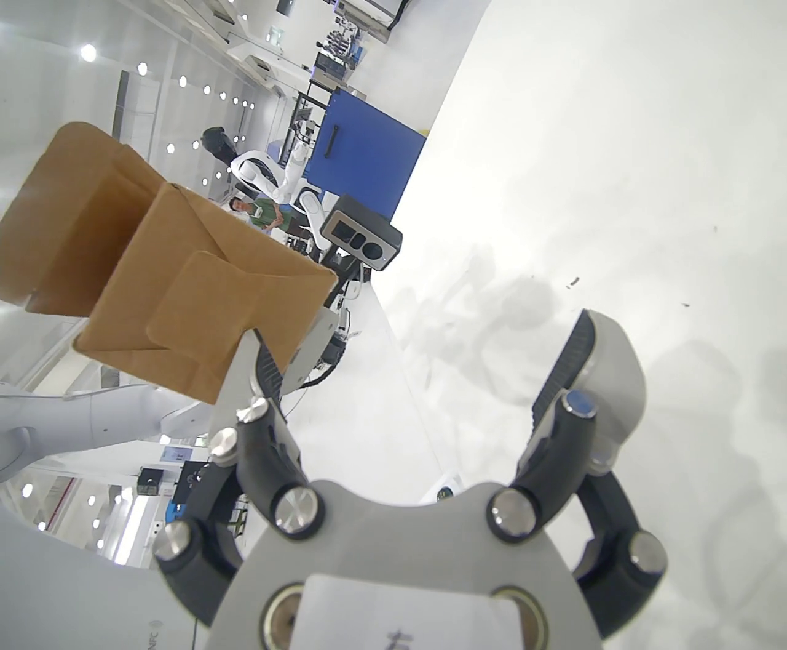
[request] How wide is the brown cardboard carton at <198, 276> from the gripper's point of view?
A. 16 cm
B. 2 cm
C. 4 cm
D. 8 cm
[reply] D
